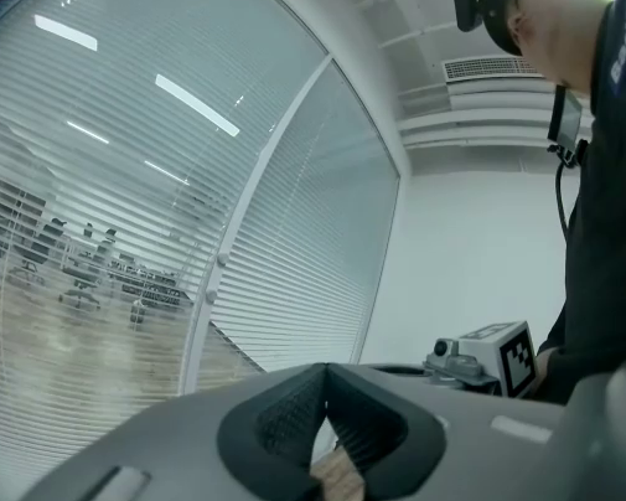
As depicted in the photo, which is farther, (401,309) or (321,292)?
(401,309)

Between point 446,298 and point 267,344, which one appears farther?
point 446,298

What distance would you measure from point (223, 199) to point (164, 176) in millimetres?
157

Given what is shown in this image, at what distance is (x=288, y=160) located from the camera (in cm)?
60.2

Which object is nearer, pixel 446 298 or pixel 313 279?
pixel 313 279

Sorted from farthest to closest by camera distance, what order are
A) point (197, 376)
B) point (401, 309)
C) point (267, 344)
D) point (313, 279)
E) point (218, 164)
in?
point (401, 309), point (313, 279), point (267, 344), point (218, 164), point (197, 376)

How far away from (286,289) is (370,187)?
72.7 cm

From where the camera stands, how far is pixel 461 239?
101.5cm

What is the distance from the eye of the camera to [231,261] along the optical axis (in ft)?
1.553

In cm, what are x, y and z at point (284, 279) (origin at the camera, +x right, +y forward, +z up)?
(-9.3, 59.8, -9.3)

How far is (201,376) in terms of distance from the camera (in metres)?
0.388

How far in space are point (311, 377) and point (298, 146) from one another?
69.7cm

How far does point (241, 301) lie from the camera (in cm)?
49.3

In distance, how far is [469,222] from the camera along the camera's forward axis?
3.407 ft

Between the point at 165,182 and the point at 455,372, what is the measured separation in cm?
60.1

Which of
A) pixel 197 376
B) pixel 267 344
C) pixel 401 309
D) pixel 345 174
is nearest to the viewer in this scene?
pixel 197 376

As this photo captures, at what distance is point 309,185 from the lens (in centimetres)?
67.0

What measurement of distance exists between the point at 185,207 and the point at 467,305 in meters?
1.331

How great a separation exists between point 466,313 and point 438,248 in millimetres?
443

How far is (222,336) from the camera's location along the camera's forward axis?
448 mm

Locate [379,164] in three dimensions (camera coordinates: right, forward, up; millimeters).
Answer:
(400, 1074, 539)

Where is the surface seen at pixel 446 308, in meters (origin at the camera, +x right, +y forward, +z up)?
(0.770, 0.887, -0.317)

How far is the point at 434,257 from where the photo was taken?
1.050 metres
